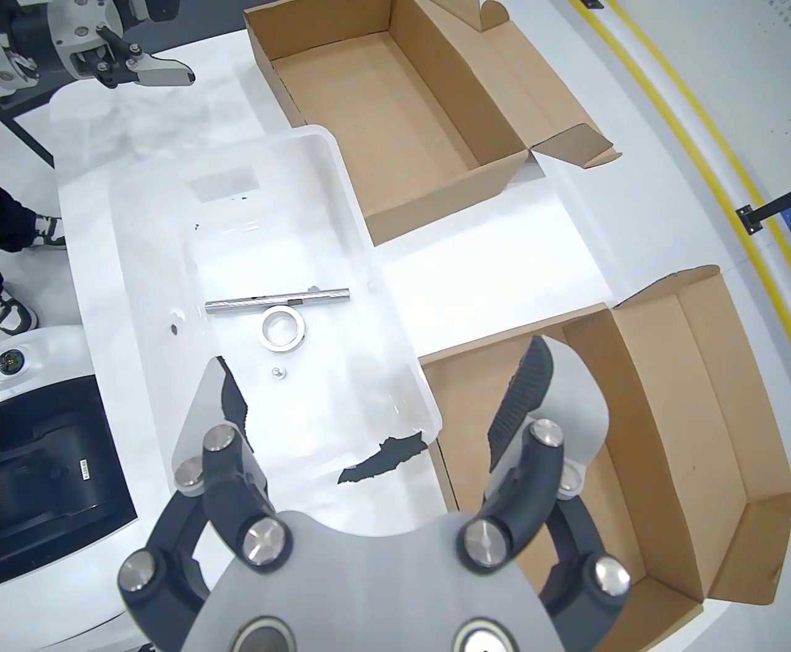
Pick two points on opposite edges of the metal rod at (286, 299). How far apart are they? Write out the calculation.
True size ≈ 15.1 cm
Edges: (206, 309), (349, 292)
Size in pixels = √((349 − 206)² + (309 − 292)²) = 144 px
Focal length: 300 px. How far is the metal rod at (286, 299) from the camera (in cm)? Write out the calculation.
Depth = focal length × true size / size in pixels = 300 × 15.1 / 144 = 31.5 cm
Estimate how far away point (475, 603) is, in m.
0.051
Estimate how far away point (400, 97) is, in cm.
41.3
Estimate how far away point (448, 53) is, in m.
0.360
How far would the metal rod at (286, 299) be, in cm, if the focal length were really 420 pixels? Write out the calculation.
Depth = focal length × true size / size in pixels = 420 × 15.1 / 144 = 44.0 cm
